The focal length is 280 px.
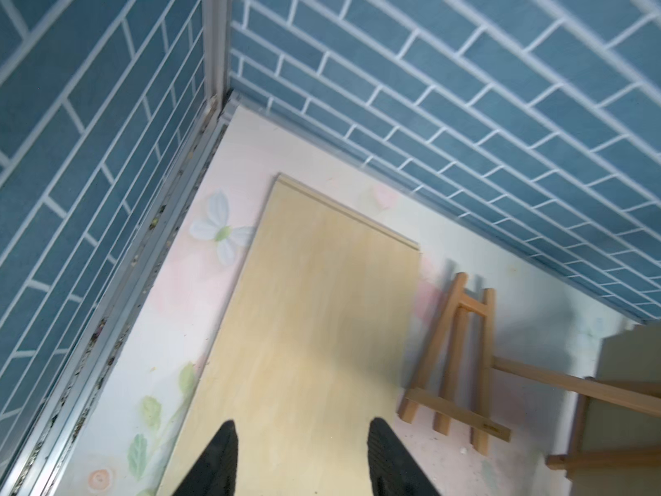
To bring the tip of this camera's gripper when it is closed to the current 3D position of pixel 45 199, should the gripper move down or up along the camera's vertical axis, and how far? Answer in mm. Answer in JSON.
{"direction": "up", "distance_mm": 96}

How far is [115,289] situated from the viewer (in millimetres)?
373

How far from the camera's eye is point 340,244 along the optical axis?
496mm

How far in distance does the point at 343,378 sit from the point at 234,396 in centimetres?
16.7

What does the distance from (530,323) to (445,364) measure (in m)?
0.25

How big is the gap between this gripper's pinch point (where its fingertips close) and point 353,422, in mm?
383

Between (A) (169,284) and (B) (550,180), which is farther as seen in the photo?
(B) (550,180)

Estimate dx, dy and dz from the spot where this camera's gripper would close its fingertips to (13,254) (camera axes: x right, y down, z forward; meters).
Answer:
(-0.252, -0.052, 0.112)

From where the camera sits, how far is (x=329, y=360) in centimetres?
43.0

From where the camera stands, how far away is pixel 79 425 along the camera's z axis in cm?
30.9

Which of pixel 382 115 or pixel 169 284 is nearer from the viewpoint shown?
pixel 169 284

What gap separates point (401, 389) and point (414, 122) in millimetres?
421

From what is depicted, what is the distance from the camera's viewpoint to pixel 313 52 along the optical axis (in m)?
0.44

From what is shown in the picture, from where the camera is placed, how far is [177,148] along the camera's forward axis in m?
0.46

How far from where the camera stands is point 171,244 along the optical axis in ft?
1.31

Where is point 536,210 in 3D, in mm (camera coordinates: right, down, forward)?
(394, -65, 588)

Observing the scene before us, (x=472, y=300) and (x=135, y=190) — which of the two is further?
(x=472, y=300)

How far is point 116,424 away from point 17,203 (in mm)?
267

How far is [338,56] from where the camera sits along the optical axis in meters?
0.43

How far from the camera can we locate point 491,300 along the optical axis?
0.57 metres

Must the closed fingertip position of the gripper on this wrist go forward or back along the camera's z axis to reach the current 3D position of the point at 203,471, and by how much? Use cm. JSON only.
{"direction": "back", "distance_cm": 2.7}

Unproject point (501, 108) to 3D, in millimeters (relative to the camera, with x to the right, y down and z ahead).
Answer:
(241, -184, 438)

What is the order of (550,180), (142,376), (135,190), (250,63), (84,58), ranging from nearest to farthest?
(84,58), (142,376), (135,190), (250,63), (550,180)

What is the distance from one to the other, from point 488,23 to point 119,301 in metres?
0.57

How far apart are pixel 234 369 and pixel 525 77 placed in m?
0.53

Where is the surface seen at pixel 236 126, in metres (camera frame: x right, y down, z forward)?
(-0.170, -0.200, 0.493)

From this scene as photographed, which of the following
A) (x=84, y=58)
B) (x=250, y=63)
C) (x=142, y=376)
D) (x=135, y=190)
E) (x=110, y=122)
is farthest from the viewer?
(x=250, y=63)
